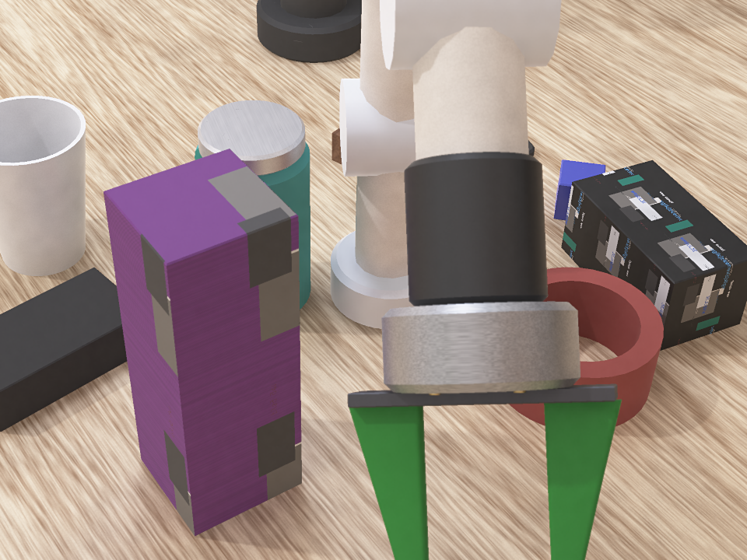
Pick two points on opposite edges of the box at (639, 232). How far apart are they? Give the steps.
True size ≈ 14.3 cm
Opposite edges: (586, 178), (731, 326)
Size in pixels = √((731 - 586)² + (326 - 178)²) = 207 px
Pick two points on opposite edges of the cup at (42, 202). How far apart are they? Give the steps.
True size ≈ 12.5 cm
Opposite edges: (42, 96), (42, 275)
Size in pixels = 275 - 96 = 179 px
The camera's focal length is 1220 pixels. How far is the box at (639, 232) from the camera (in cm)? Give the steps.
Depth = focal length · true size / size in pixels = 1220 · 14.3 / 207 = 84.3 cm
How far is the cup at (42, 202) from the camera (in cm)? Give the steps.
Depth = focal length · true size / size in pixels = 1220 · 12.5 / 179 = 85.2 cm
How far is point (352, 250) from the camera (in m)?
0.837
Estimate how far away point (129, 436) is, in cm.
74.8
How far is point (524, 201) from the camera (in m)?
0.479
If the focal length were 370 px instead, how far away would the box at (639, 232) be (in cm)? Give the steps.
Depth = focal length · true size / size in pixels = 370 · 14.3 / 207 = 25.6 cm
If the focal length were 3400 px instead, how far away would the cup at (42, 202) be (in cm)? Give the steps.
Depth = focal length · true size / size in pixels = 3400 · 12.5 / 179 = 237.4 cm
